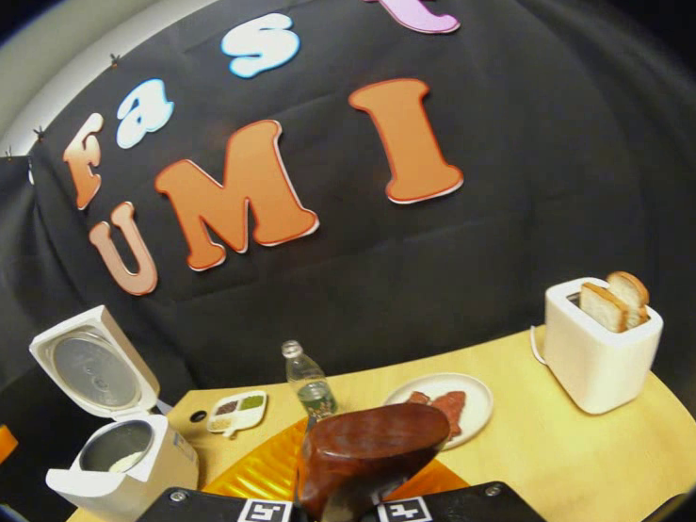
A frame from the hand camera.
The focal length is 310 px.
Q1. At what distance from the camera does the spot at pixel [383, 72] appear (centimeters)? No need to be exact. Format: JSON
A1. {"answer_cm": 53}

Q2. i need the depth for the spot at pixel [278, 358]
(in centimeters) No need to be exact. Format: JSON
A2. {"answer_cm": 74}

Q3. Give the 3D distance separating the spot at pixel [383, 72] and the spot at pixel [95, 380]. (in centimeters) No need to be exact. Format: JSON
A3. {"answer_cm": 91}

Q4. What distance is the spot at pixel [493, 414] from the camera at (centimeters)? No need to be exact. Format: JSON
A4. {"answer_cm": 39}

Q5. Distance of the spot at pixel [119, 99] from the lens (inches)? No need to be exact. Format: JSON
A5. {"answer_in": 23}

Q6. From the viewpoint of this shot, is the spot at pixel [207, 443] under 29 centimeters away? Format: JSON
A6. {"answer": false}

